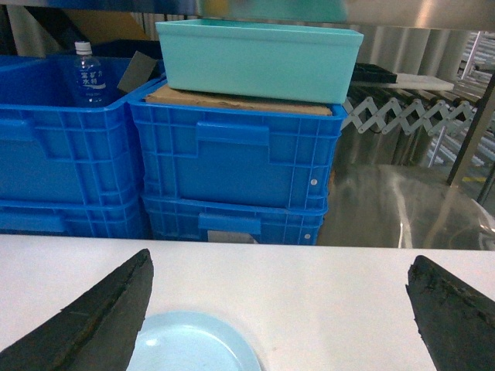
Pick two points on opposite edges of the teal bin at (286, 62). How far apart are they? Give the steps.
Actual size: about 30.1 cm
Endpoints: (162, 53), (354, 67)
Size in pixels = sqrt((354 - 162)^2 + (67 - 53)^2) = 193 px
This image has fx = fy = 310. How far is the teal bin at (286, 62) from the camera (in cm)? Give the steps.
Depth = focal length * actual size / size in pixels = 310 * 30.1 / 193 = 48.3 cm
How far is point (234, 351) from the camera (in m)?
0.329
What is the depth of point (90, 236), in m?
0.510
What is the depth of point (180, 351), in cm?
32.9
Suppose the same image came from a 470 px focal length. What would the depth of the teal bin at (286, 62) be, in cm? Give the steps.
Depth = focal length * actual size / size in pixels = 470 * 30.1 / 193 = 73.3 cm
